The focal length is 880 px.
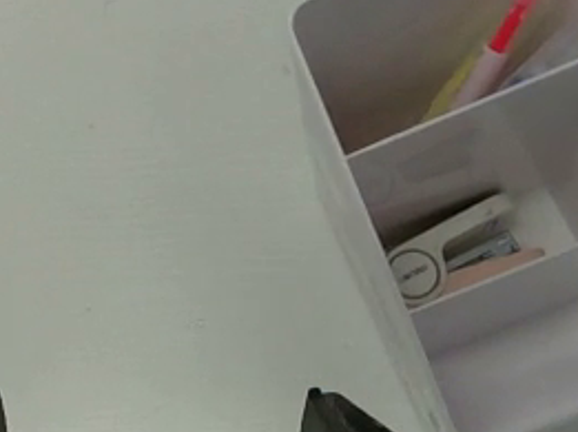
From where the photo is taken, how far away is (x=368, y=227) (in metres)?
0.290

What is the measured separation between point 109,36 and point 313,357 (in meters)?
0.196

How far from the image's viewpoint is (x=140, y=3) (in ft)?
1.489

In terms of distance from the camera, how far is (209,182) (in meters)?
0.416

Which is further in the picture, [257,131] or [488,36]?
[257,131]

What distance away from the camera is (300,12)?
287 mm

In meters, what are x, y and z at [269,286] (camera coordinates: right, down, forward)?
(-0.010, 0.032, 0.396)

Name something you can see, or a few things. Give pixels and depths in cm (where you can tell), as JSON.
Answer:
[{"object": "thin pink pen", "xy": [510, 16], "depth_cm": 31.4}, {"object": "white plastic compartmented organiser box", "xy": [554, 404]}]

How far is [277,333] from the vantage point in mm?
387

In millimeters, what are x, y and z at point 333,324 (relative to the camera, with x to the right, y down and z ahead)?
(18, 48, 388)

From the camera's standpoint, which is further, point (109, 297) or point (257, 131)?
point (257, 131)

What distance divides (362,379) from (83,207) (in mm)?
154

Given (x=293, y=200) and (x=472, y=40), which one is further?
(x=293, y=200)

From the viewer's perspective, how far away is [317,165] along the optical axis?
1.240ft

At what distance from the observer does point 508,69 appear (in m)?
0.328

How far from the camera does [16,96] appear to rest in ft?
1.442

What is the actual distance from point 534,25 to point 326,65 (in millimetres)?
70

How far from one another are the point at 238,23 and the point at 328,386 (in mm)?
187
